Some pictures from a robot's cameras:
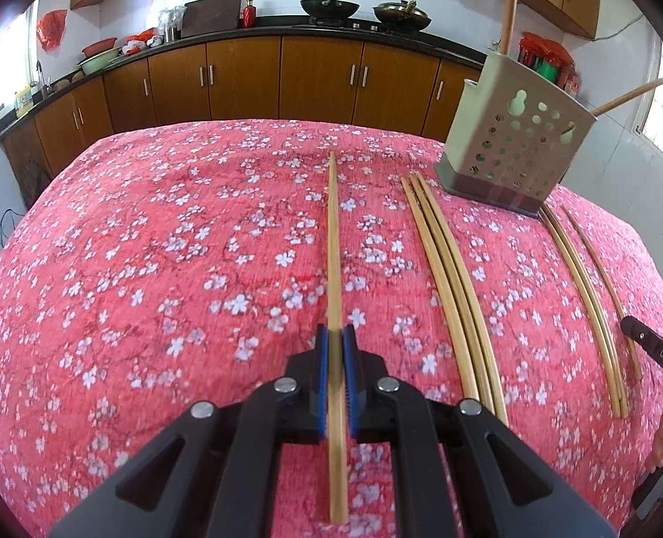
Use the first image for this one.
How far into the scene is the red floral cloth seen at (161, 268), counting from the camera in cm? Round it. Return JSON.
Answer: {"result_cm": 14}
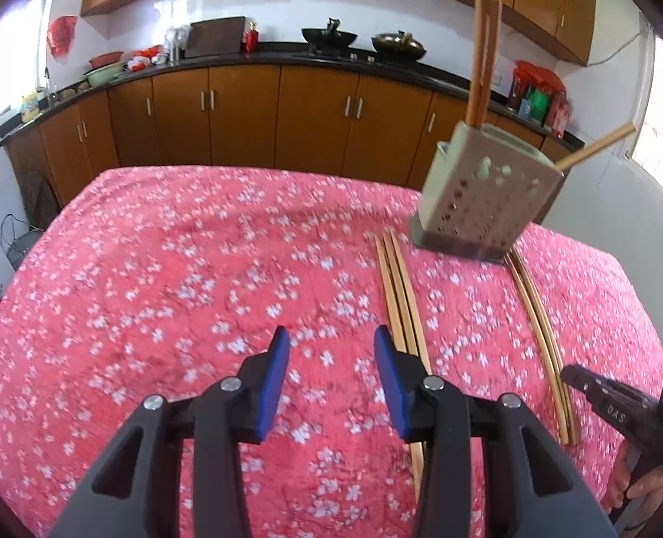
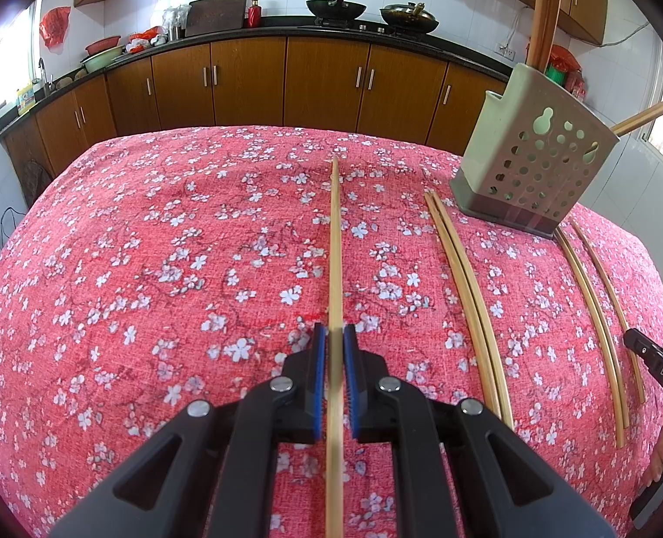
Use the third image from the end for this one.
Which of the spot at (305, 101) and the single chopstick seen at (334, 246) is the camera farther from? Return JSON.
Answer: {"result": "spot at (305, 101)"}
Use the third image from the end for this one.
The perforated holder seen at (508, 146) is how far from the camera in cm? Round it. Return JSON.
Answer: {"result_cm": 18}
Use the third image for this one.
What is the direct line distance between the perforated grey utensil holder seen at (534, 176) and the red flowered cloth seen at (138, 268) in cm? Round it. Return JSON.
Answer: {"result_cm": 31}
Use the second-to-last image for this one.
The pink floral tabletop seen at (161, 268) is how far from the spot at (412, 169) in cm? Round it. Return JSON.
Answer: {"result_cm": 145}
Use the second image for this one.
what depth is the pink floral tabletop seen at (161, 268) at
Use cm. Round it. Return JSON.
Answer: {"result_cm": 21}
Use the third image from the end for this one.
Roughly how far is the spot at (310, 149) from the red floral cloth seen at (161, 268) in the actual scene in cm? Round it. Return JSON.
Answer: {"result_cm": 18}
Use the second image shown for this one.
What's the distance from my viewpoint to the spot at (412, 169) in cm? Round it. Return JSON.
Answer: {"result_cm": 139}
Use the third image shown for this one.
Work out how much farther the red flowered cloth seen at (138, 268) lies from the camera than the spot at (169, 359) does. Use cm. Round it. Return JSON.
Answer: {"result_cm": 3}
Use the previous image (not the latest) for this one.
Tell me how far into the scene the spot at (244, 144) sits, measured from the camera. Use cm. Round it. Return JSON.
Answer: {"result_cm": 129}
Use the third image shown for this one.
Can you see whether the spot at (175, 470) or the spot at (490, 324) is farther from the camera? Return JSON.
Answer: {"result": "spot at (490, 324)"}
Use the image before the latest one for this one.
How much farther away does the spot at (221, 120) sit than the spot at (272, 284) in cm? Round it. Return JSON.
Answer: {"result_cm": 96}
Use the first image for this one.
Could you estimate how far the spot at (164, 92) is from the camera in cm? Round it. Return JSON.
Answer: {"result_cm": 101}
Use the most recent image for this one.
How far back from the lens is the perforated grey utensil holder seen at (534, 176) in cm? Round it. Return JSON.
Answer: {"result_cm": 17}
